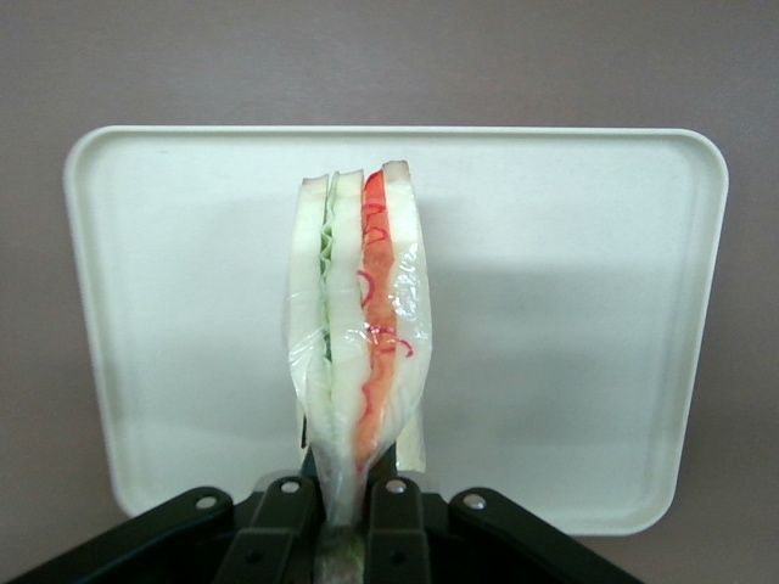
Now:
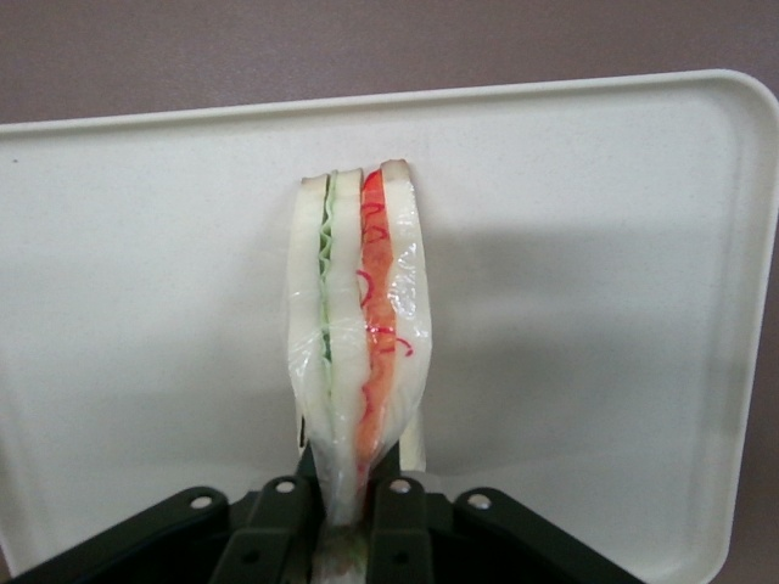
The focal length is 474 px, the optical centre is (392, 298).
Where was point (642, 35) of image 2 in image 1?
[631, 100]
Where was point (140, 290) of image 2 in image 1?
[244, 255]
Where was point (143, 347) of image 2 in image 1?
[239, 299]
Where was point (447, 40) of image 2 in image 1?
[492, 91]
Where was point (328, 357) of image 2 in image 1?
moved
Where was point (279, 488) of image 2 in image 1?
on the gripper
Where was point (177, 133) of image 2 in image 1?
[288, 140]
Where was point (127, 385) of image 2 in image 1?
[222, 328]
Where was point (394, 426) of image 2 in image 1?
moved
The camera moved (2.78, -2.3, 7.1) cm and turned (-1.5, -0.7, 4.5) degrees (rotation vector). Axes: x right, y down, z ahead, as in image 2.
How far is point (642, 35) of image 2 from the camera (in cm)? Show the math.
Match in image 1: (631, 100)
Lens distortion: small
With the camera's turn undone = (631, 100) rotated by (1.5, 0.7, -4.5) degrees = (624, 65)
Disparity in y = 65 - 35 = 30 px
Pixels from centre = 65 - 298 = -233 px
Depth = (focal length * move down - pixels from centre * move ahead) / disparity = (474 * (-2.3) - (-233) * 7.1) / 30 = (-1090.2 - (-1654.3)) / 30 = 564.1 / 30 = 18.8 cm
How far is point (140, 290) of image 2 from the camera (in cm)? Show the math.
Match in image 1: (244, 255)
Lens distortion: small
With the camera's turn undone = (244, 255) rotated by (1.5, 0.7, -4.5) degrees = (247, 254)
Disparity in x = 247 - 140 = 107 px
Pixels from centre = 247 - 392 = -145 px
Depth = (focal length * move right - pixels from centre * move ahead) / disparity = (474 * 2.78 - (-145) * 7.1) / 107 = (1317.72 - (-1029.5)) / 107 = 2347.22 / 107 = 21.9 cm
